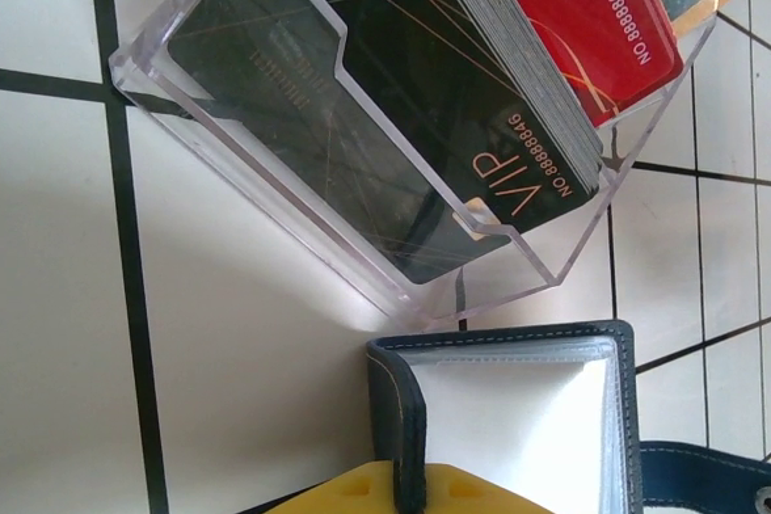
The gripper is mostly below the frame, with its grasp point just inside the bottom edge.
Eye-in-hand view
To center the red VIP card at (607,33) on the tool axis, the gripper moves 4.7 centimetres right and 7.5 centimetres up.
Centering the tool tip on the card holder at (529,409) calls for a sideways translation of 3.3 centimetres right.
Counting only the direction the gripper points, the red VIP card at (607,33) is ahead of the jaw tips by 7.0 centimetres.
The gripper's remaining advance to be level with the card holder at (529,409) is 4.6 centimetres.
